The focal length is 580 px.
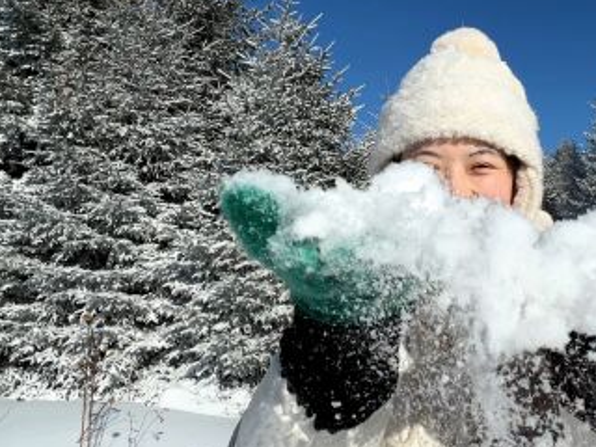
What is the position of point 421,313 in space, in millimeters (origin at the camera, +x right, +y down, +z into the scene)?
(153, 112, 698)

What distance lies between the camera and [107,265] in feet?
30.9

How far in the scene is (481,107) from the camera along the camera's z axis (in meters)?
1.40

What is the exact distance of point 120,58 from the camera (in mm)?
9492

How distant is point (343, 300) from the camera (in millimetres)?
659

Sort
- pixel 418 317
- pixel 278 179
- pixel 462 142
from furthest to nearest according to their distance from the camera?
pixel 462 142, pixel 418 317, pixel 278 179

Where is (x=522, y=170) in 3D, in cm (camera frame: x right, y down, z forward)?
(59, -14, 146)

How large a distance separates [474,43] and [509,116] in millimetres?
355

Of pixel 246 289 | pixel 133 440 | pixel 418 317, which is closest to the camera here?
pixel 418 317

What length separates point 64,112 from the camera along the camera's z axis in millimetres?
9169

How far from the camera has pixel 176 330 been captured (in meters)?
9.00

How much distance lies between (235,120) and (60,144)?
2.50m

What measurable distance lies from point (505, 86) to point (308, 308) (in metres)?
1.10

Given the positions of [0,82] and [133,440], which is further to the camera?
[0,82]

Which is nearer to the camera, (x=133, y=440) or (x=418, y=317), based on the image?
(x=418, y=317)

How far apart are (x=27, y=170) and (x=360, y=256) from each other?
35.5 feet

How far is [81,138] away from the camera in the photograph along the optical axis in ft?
30.8

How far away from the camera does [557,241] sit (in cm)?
58

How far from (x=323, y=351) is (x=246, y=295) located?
7.61 metres

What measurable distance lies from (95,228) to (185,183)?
1.42m

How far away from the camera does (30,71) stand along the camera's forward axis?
1084 cm

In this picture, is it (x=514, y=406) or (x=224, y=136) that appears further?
(x=224, y=136)

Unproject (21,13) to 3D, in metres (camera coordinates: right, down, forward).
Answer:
(-4.39, -3.41, 10.48)
